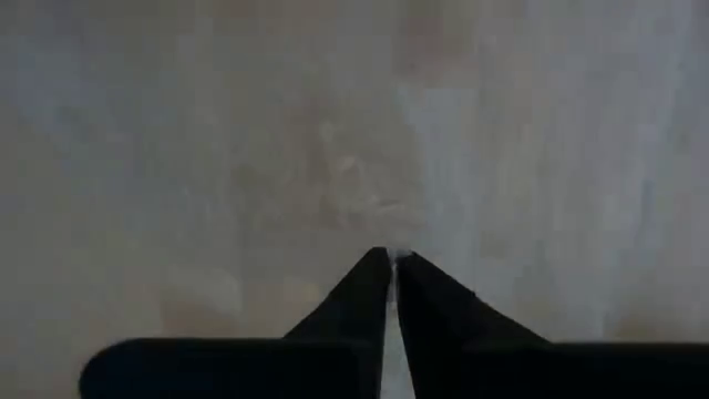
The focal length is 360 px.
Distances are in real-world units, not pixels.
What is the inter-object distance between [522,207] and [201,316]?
18.9cm

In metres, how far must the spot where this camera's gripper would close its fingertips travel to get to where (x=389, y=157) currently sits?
0.095

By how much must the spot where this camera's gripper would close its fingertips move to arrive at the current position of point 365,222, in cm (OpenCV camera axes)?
(-0.5, -0.7, 8.7)

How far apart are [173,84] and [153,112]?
0.054 ft

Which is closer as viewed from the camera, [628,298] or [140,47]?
[140,47]

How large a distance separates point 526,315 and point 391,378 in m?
0.091

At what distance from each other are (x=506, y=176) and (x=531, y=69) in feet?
0.204

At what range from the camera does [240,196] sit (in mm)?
183

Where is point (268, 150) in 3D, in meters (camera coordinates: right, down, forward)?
(-0.044, -0.026, 0.183)

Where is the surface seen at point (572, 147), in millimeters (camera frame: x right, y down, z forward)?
(130, -32, 213)

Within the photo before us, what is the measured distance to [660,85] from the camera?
219 millimetres

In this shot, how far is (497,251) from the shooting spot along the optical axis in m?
0.212

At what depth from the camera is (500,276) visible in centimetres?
21.3

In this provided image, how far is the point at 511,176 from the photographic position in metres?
0.208

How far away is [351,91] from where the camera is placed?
18.7 centimetres

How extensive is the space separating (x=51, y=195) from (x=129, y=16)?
92 millimetres

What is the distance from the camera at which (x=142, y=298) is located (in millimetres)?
180

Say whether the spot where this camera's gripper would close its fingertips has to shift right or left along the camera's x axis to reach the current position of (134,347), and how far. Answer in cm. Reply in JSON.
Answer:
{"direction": "left", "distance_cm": 3.2}

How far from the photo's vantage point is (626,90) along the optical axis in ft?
0.706

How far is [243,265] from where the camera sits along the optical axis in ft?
0.612

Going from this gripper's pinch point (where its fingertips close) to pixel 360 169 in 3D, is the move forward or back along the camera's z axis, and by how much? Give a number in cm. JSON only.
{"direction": "forward", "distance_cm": 8.3}

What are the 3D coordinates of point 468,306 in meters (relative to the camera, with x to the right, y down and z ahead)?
(0.021, 0.020, 0.068)

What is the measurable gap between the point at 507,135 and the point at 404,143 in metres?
0.062
